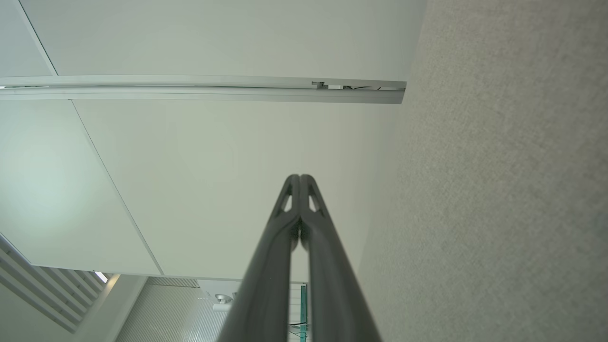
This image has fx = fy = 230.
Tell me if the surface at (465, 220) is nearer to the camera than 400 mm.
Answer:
Yes
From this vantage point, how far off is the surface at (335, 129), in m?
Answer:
Approx. 0.723 m
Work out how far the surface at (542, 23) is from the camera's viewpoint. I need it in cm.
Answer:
Approx. 13.5 cm
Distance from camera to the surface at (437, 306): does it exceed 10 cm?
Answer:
Yes
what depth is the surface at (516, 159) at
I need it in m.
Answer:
Approx. 0.153 m
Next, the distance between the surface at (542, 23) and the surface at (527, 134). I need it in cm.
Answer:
Approx. 7.0 cm
